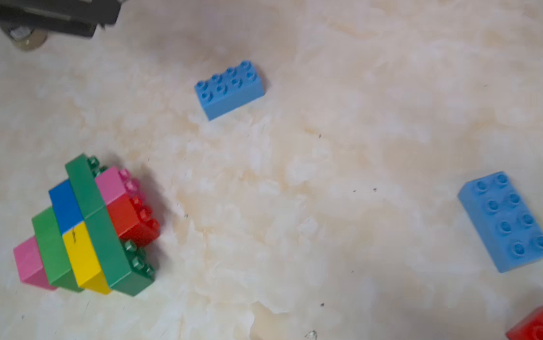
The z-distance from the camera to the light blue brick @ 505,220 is 214 mm.
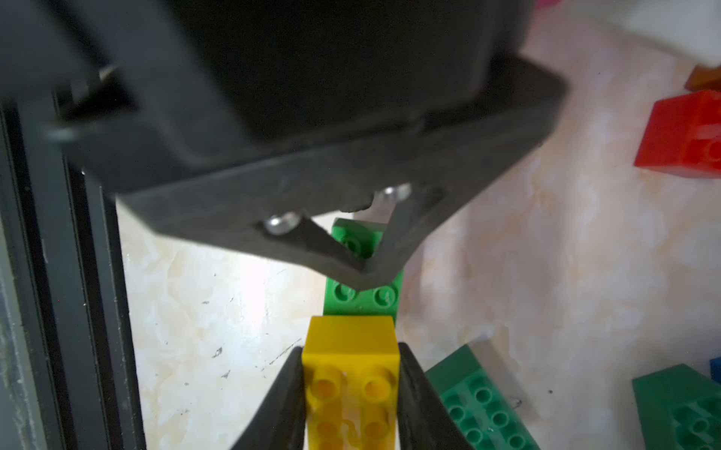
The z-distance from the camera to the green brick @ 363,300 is 98 mm.
